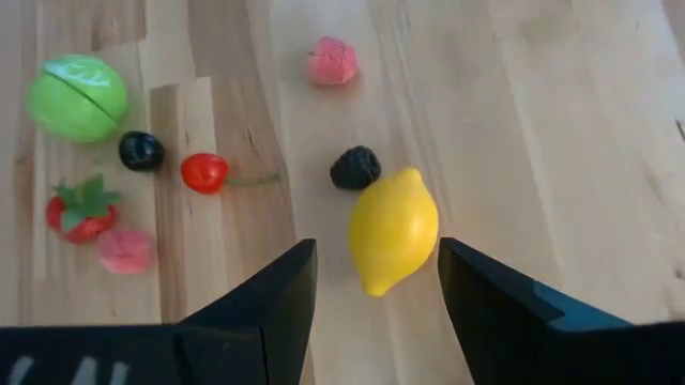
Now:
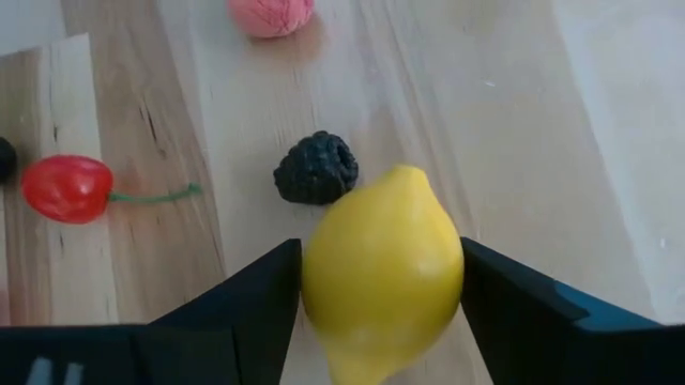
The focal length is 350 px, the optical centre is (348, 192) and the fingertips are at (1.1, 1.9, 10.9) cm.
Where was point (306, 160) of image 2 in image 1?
[351, 163]
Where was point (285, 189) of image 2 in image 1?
[336, 180]
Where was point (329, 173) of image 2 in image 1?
[364, 171]
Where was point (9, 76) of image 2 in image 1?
[158, 101]
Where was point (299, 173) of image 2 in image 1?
[346, 171]
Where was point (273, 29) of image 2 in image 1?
[332, 82]
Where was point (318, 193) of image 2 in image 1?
[357, 183]
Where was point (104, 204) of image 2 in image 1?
[222, 184]
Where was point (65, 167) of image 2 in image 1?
[206, 160]
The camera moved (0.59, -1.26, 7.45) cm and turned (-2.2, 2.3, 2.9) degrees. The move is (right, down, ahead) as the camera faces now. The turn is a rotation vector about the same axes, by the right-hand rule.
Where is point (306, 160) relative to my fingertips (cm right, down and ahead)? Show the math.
Same point in image 1: (351, 163)
Lens distortion: small
With the camera's turn undone = (351, 163) rotated by (2.2, -2.3, -2.9) degrees = (335, 150)
Shift in x = 335 - 306 = 29 px
Pixels from centre = 335 - 348 = -13 px
Depth = (focal length * move right - pixels from centre * move ahead) / shift = (350 * 0.59 - (-13) * 7.45) / 29 = (206.5 - (-96.85)) / 29 = 303.35 / 29 = 10.5 cm
Right of the camera = (x - centre x) * depth / focal length = (306 - 348) * 10.5 / 350 = -1.3 cm
Down from the camera = (y - centre y) * depth / focal length = (160 - 192) * 10.5 / 350 = -1.0 cm
Offset = (right, down, depth) - fingertips = (-1.3, -1.0, 10.5) - (1.1, 1.9, 10.9) = (-2.4, -2.9, -0.4) cm
If I closed now, would that point be between the fingertips? no
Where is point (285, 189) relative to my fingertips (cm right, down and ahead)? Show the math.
Same point in image 1: (336, 180)
Lens distortion: small
With the camera's turn undone = (336, 180) rotated by (2.2, -2.3, -2.9) degrees = (321, 167)
Shift in x = 321 - 285 = 36 px
Pixels from centre = 321 - 348 = -27 px
Depth = (focal length * move right - pixels from centre * move ahead) / shift = (350 * 0.59 - (-27) * 7.45) / 36 = (206.5 - (-201.15)) / 36 = 407.65 / 36 = 11.3 cm
Right of the camera = (x - centre x) * depth / focal length = (285 - 348) * 11.3 / 350 = -2.0 cm
Down from the camera = (y - centre y) * depth / focal length = (189 - 192) * 11.3 / 350 = -0.1 cm
Offset = (right, down, depth) - fingertips = (-2.0, -0.1, 11.3) - (1.1, 1.9, 10.9) = (-3.1, -2.0, 0.4) cm
If I closed now, would that point be between the fingertips? maybe
